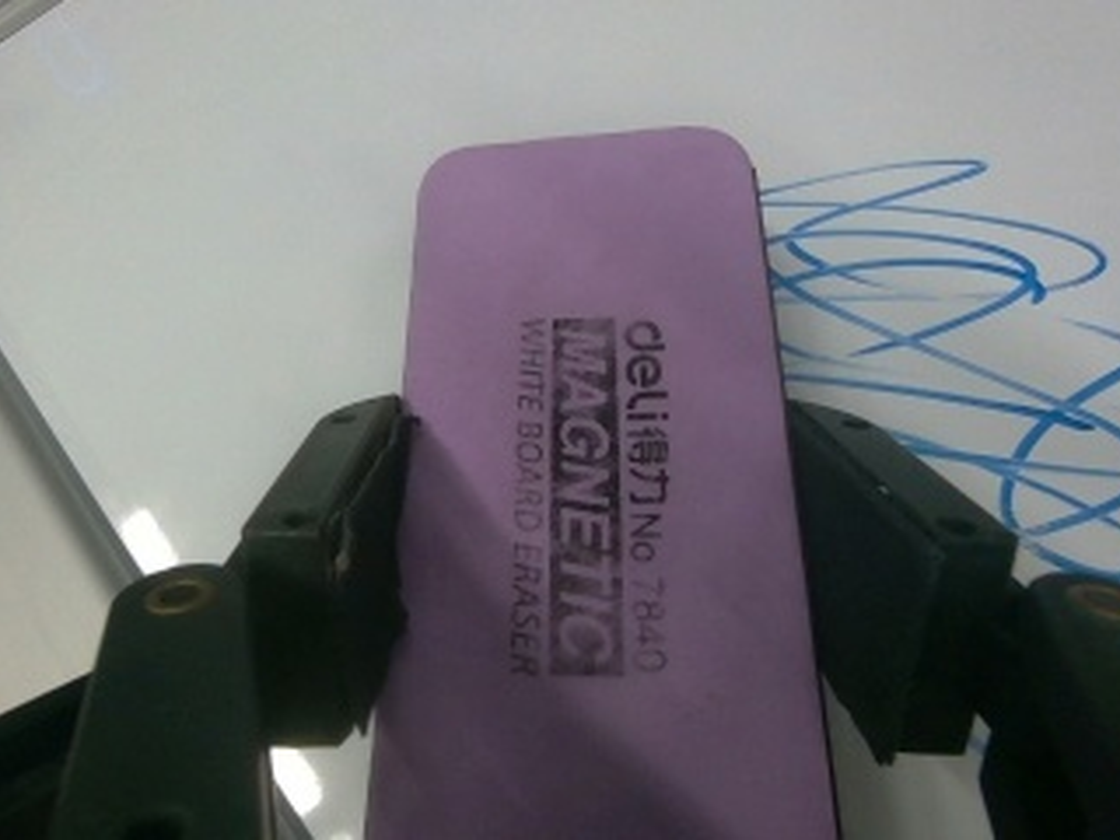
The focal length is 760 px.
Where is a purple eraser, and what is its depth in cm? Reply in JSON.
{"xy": [600, 708], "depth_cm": 7.5}
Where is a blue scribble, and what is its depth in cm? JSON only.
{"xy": [908, 271], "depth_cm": 13.3}
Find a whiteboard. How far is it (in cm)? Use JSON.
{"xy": [162, 166], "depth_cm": 16.9}
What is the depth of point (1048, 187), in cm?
13.5
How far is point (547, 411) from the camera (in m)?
0.085
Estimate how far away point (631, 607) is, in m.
0.077
